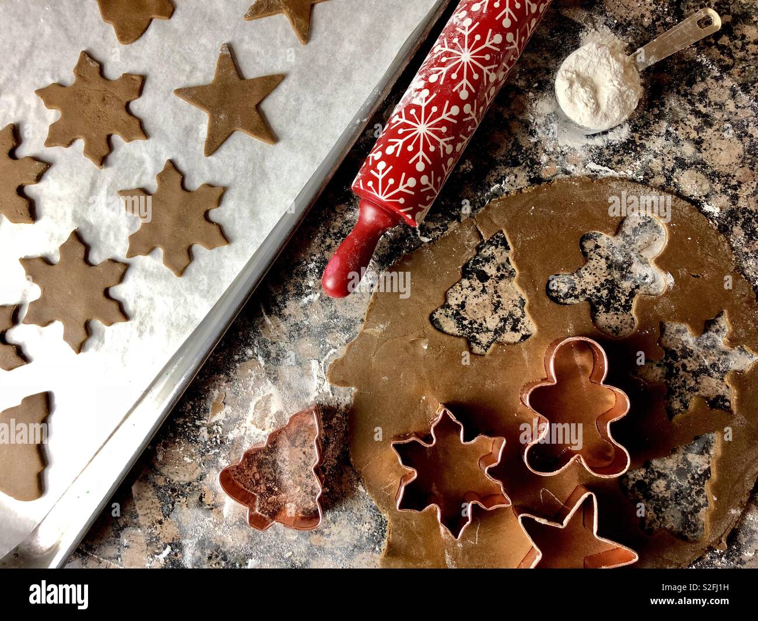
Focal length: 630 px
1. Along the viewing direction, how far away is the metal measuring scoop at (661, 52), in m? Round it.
About 0.40 m.
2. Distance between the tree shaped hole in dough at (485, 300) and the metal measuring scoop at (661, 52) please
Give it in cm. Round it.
About 19 cm.
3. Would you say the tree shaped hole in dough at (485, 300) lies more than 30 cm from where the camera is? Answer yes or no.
Yes.
